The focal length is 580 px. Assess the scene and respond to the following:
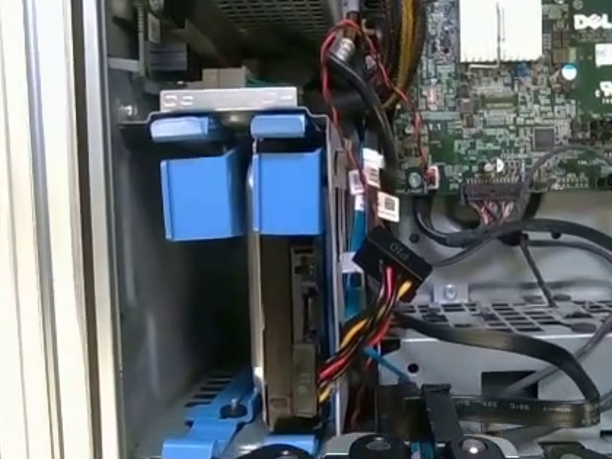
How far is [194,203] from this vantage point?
192 millimetres

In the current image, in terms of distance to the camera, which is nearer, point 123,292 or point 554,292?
point 123,292

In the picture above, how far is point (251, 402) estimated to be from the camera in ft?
0.728

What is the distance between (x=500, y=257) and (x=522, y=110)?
8.4 cm

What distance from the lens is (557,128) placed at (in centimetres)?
30.8

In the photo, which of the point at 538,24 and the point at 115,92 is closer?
the point at 115,92

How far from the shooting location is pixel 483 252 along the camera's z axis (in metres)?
0.324

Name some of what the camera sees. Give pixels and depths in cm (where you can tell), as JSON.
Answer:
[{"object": "thin blue wire", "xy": [376, 356]}, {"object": "black plug", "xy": [389, 260], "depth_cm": 18.2}, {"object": "disk", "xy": [292, 306], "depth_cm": 19.4}, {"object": "motherboard", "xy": [601, 40], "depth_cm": 30.3}]

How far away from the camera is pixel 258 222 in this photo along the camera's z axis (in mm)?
188

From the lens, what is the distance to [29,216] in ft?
1.177

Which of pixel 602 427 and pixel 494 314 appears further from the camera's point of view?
pixel 494 314

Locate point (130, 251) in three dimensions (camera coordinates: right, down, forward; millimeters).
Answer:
(-59, 7, 203)

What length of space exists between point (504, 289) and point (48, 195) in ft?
0.899

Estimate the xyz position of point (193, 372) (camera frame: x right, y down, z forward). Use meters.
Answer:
(-0.050, 0.064, 0.262)

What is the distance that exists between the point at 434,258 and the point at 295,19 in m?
0.150

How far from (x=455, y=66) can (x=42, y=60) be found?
0.788 feet

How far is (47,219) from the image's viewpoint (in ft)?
1.174

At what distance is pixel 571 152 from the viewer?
308 mm
